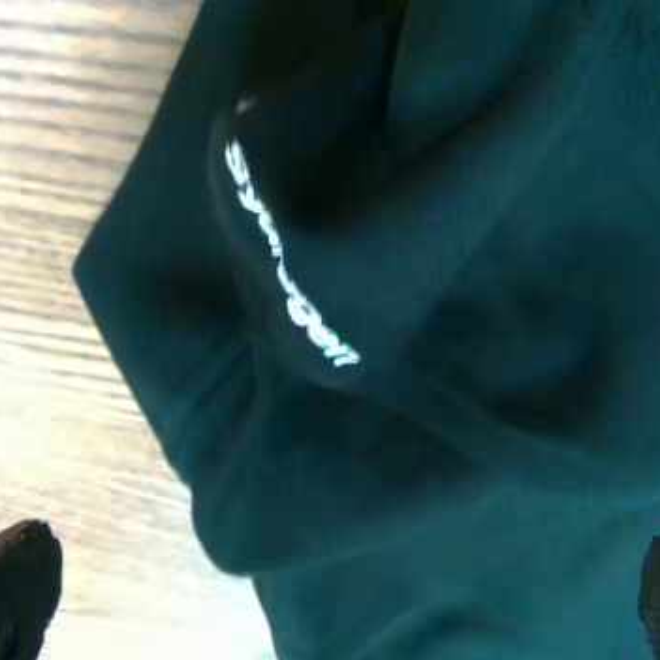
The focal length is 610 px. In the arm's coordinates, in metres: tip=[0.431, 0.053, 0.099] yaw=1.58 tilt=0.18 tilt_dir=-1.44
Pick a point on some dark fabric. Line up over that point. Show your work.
Dark fabric: at (516, 262)
Where the gripper would land: (415, 295)
Offset right in the image ≈ 0.028 m
Offset up in the image ≈ 0.014 m
Image right, in the arm's axes = (cos(yaw), sin(yaw)) = (cos(1.58), sin(1.58)) = (-0.009, 1.000)
Image up, in the arm's axes = (-sin(yaw), cos(yaw)) = (-1.000, -0.009)
Move = offset right · image right + offset up · image up = 0.028 · (-0.009, 1.000) + 0.014 · (-1.000, -0.009) = (-0.014, 0.028) m
New position = tip + move = (0.431, 0.053) + (-0.014, 0.028) = (0.417, 0.081) m
Length of the move = √((-0.014)² + 0.028²) = 0.031 m
Already lined up (within 0.02 m)? 0.031 ≥ 0.02, so no
